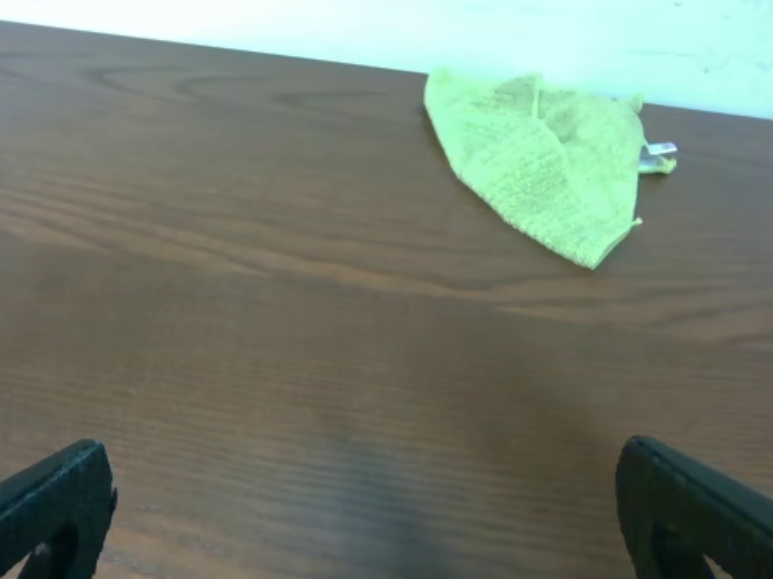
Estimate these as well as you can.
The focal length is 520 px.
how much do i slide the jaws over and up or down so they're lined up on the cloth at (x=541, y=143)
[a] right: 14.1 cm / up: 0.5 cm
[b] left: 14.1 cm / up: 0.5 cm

a

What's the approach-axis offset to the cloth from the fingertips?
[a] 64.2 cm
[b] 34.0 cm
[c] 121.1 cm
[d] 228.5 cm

b

